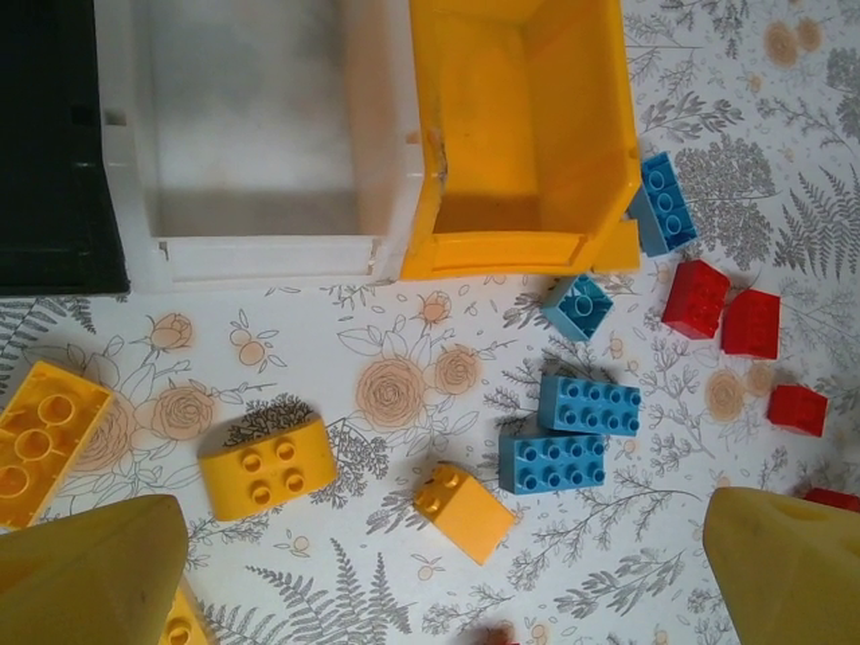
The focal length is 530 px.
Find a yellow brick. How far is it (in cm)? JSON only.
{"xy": [464, 511], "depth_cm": 27.3}
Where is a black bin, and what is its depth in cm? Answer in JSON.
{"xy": [49, 148], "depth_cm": 20.4}
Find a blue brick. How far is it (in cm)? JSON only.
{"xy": [664, 202], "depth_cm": 35.7}
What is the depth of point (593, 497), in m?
0.341
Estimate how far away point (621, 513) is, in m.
0.349
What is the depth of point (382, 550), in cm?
28.7
